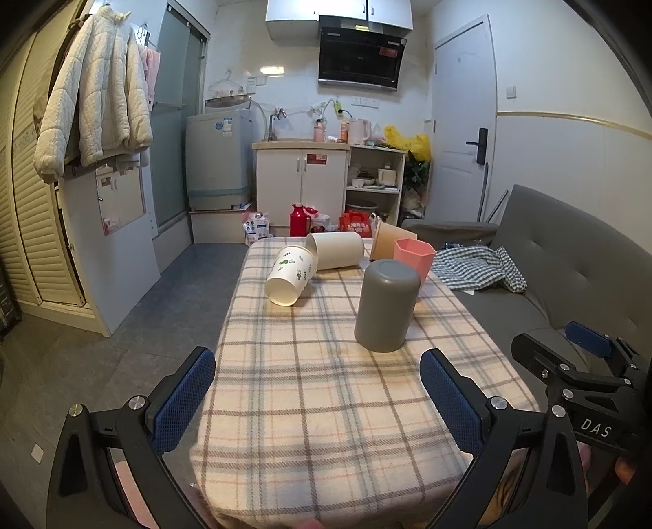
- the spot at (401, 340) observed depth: 0.30m.
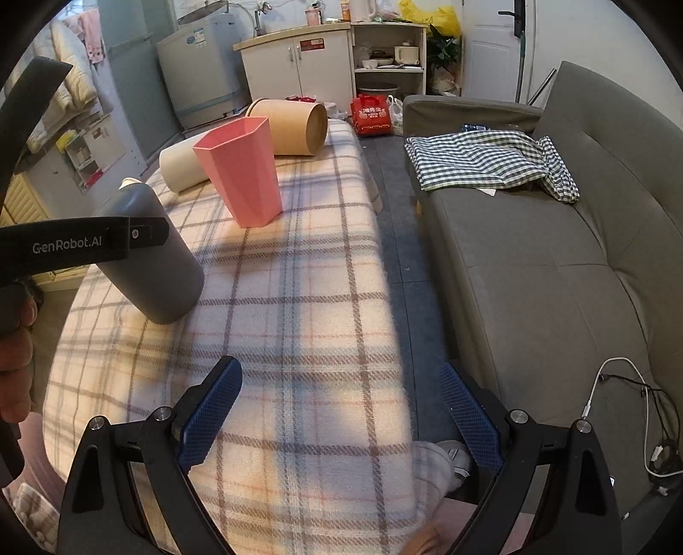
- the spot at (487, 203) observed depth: 0.54m.
